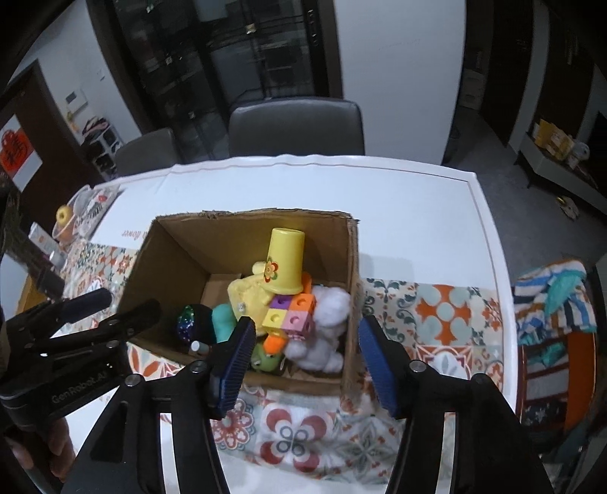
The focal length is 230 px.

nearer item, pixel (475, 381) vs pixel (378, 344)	Pixel (475, 381)
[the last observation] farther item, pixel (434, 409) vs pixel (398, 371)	Pixel (398, 371)
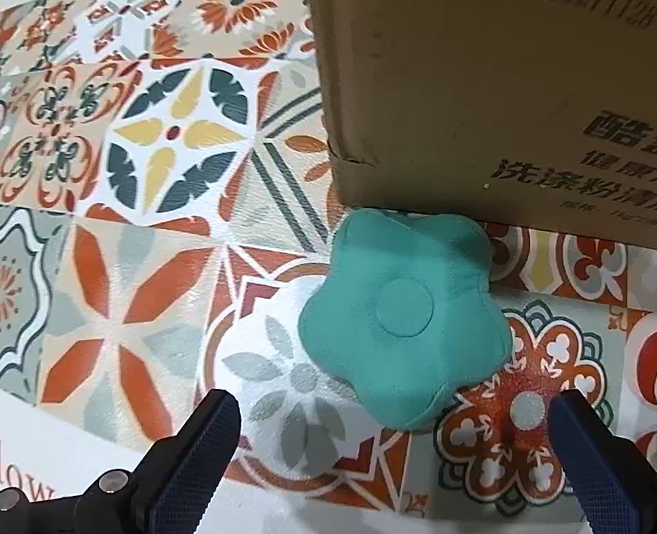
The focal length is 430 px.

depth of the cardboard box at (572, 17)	0.057 m
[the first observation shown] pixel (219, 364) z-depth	0.080 m
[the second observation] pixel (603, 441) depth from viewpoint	0.077 m
